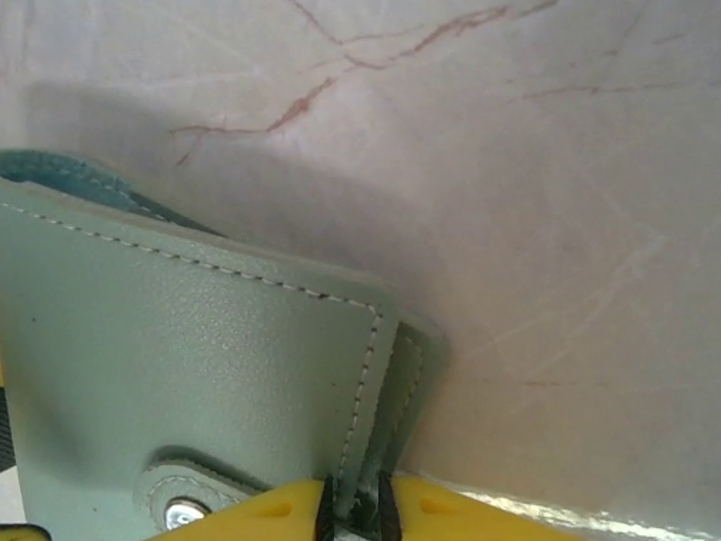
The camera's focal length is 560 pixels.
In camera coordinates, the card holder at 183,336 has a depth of 8.3 centimetres.
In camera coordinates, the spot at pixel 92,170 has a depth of 9.4 centimetres.
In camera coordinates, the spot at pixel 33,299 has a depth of 9.2 centimetres.
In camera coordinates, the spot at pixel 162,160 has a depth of 9.1 centimetres.
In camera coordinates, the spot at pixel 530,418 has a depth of 8.2 centimetres.
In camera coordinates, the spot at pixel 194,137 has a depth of 8.6 centimetres.
